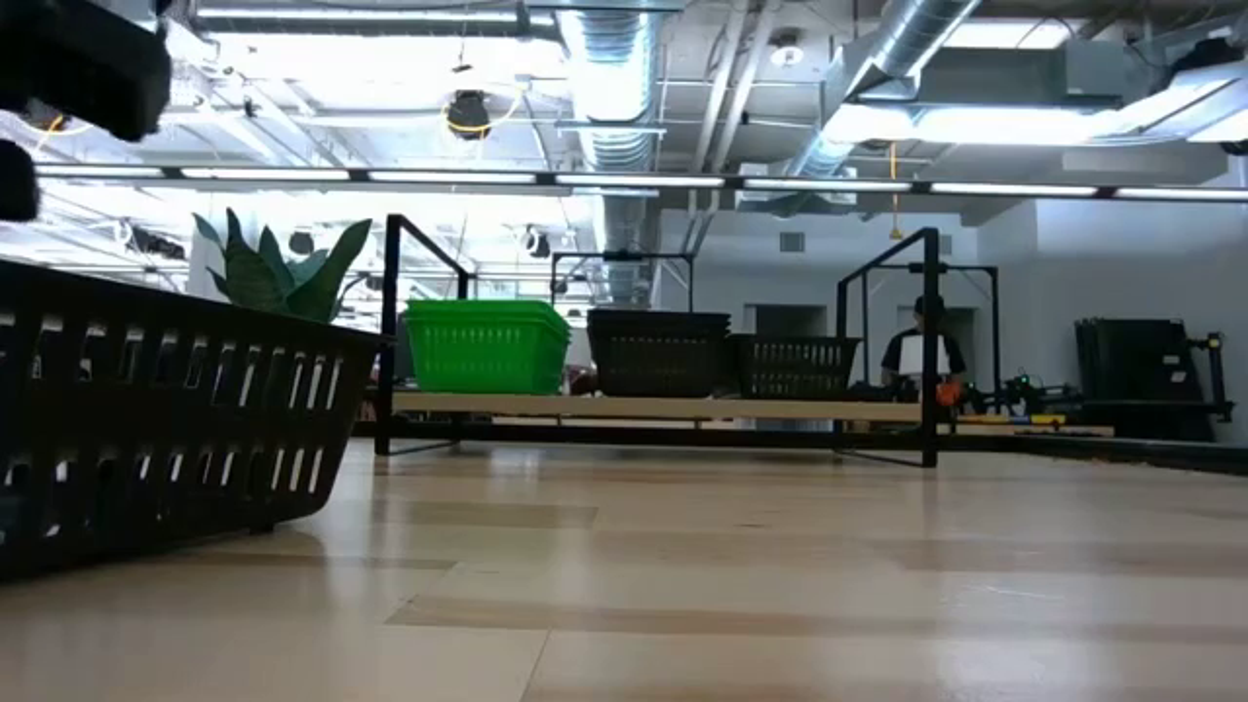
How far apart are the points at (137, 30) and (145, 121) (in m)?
0.042
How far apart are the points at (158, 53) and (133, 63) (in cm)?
1.6
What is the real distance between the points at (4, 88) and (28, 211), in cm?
6.9
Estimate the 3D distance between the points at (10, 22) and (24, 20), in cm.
0.6
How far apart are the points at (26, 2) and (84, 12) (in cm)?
1.9
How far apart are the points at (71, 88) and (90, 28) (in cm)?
3.4
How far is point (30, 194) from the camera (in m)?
0.322
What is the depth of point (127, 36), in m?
0.291
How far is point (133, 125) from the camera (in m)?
0.313
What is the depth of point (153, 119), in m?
0.328
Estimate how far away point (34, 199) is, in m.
0.329
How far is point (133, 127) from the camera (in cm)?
31.8
